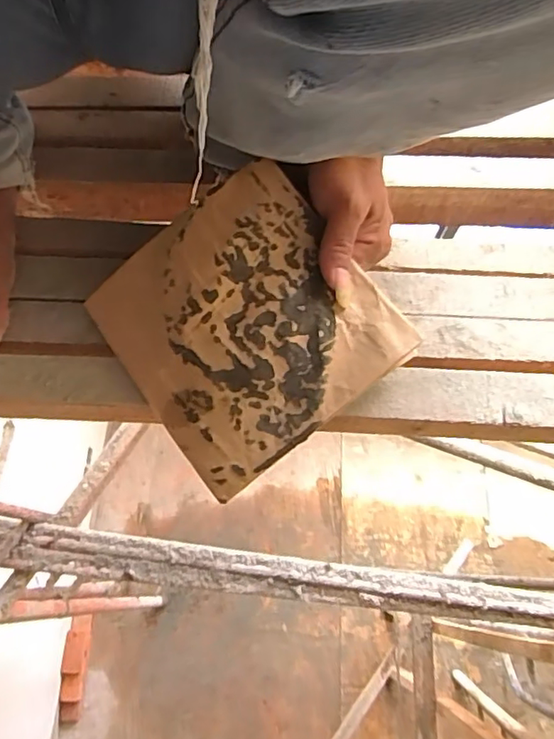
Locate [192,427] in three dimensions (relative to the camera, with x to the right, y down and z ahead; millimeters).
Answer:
(-57, 37, 372)

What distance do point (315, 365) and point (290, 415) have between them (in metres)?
0.036

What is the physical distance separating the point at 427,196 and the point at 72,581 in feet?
4.639

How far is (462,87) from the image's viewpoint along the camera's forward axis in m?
0.167

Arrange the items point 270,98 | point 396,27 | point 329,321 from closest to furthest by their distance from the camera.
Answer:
1. point 396,27
2. point 270,98
3. point 329,321

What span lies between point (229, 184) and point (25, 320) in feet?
0.625

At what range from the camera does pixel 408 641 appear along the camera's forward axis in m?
1.935

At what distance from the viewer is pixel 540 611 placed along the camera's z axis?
3.764 feet

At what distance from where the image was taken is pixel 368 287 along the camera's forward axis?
0.369m

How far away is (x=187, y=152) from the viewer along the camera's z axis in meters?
0.457

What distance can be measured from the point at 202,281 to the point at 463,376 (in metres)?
0.196

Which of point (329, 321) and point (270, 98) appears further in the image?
point (329, 321)

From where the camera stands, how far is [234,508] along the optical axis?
284.8cm

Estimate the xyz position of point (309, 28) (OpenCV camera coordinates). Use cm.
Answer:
(0.9, -9.8, 15.2)

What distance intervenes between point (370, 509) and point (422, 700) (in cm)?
105.6

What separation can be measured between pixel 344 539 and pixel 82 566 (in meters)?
1.853

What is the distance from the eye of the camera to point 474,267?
45.8 cm

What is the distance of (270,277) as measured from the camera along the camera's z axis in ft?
1.210

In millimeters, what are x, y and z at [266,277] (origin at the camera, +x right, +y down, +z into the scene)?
(-7, -63, 368)

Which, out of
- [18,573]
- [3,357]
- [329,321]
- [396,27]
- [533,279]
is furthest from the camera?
[18,573]

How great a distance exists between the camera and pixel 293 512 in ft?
9.338

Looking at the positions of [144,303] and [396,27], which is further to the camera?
[144,303]
